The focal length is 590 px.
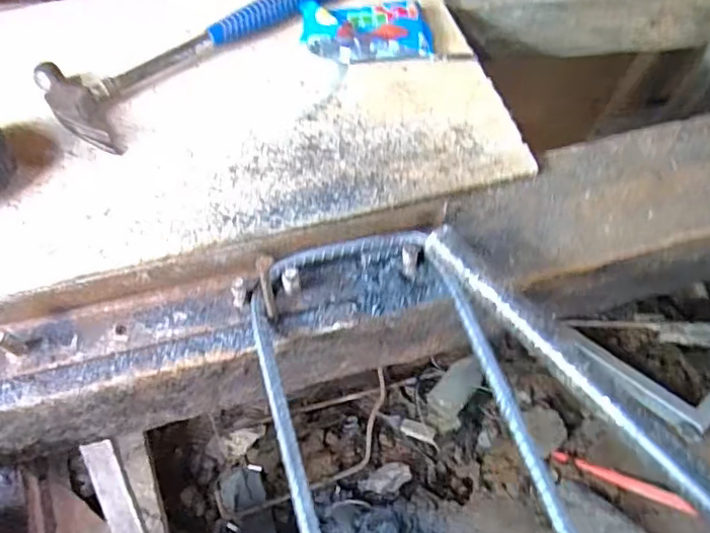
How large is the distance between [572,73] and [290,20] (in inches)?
35.74

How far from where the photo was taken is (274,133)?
1.487 feet

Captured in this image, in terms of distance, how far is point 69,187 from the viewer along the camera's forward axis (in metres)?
0.426

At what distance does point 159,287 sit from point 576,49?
1.619ft

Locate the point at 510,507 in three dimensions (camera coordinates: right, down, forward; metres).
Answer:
(0.291, 0.449, 1.100)

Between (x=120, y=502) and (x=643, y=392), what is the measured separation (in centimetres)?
94.9

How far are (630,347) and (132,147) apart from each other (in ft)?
3.704

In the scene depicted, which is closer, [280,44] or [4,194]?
[4,194]

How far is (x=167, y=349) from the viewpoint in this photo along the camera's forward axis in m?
0.377

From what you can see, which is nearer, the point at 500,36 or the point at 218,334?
the point at 218,334

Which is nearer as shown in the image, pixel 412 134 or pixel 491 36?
pixel 412 134

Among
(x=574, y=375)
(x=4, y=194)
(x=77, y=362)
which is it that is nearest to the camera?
(x=574, y=375)

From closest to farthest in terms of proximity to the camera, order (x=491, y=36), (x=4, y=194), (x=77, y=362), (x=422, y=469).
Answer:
(x=77, y=362) < (x=4, y=194) < (x=491, y=36) < (x=422, y=469)

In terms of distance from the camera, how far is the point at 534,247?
0.421 metres

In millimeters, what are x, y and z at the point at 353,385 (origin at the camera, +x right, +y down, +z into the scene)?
(-2, 257, 1268)

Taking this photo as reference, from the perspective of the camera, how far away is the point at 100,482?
839mm

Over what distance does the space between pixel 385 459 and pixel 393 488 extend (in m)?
0.074

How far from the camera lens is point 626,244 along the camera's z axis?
16.70 inches

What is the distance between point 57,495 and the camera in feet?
1.680

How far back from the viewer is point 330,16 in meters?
0.487

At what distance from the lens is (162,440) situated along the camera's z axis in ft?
3.893

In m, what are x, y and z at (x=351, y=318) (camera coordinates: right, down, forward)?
(-0.002, 0.035, 0.391)

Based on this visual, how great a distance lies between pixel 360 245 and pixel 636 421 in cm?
19.1
